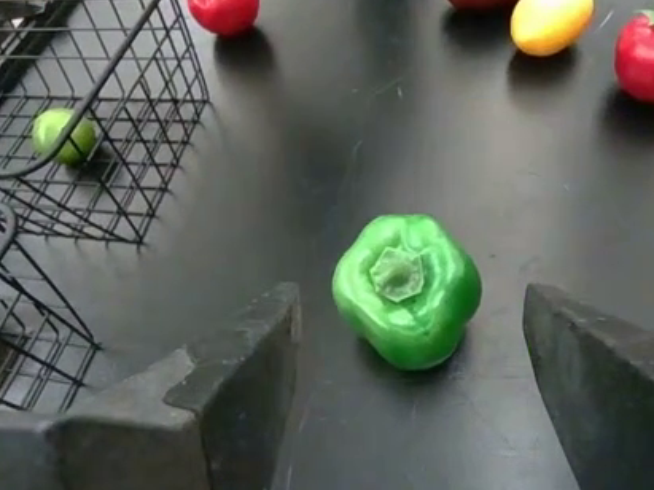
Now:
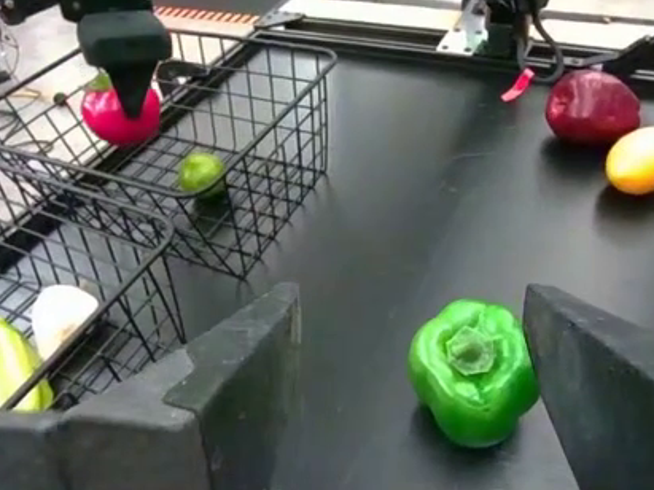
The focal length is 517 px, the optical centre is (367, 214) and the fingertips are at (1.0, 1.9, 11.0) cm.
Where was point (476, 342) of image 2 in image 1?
[402, 264]
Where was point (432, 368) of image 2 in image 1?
[359, 302]
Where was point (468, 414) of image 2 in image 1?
[408, 342]
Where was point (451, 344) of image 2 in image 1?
[376, 272]
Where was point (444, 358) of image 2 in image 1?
[371, 289]
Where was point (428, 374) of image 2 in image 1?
[357, 309]
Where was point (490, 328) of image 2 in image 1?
[415, 243]
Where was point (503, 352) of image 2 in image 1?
[433, 267]
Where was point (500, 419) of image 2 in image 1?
[442, 339]
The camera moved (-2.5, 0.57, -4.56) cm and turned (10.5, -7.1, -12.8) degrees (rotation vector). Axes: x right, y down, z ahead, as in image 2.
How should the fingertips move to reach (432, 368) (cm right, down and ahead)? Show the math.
Same point in image 1: (359, 302)
Lens distortion: small
Corrected for the turn = (359, 302) rotated by (-10.5, 7.1, 12.8) degrees = (393, 407)
Parallax in x = 393 - 432 = -39 px
Pixels from centre = 393 - 367 = 26 px
Depth = (focal length * move right - pixels from centre * move ahead) / parallax = (517 * (-2.5) - 26 * (-4.56)) / (-39) = (-1292.5 - (-118.56)) / (-39) = -1173.94 / (-39) = 30.1 cm
Right of the camera = (x - centre x) * depth / focal length = (432 - 367) * 30.1 / 517 = 3.8 cm
Down from the camera = (y - centre y) * depth / focal length = (368 - 214) * 30.1 / 517 = 9.0 cm
Offset = (right, down, depth) - fingertips = (3.8, 9.0, 30.1) - (1.0, 1.9, 11.0) = (2.8, 7.1, 19.1) cm
Between the fingers? no
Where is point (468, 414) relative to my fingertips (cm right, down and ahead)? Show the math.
Same point in image 1: (408, 342)
Lens distortion: small
Corrected for the turn = (408, 342) rotated by (-10.5, 7.1, 12.8) degrees = (435, 465)
Parallax in y = 465 - 414 = 51 px
Pixels from centre = 465 - 214 = 251 px
Depth = (focal length * move down - pixels from centre * move ahead) / parallax = (517 * 0.57 - 251 * (-4.56)) / 51 = (294.69 - (-1144.56)) / 51 = 1439.25 / 51 = 28.2 cm
Right of the camera = (x - centre x) * depth / focal length = (468 - 367) * 28.2 / 517 = 5.5 cm
Down from the camera = (y - centre y) * depth / focal length = (414 - 214) * 28.2 / 517 = 10.9 cm
Offset = (right, down, depth) - fingertips = (5.5, 10.9, 28.2) - (1.0, 1.9, 11.0) = (4.5, 9.0, 17.2) cm
Between the fingers? no
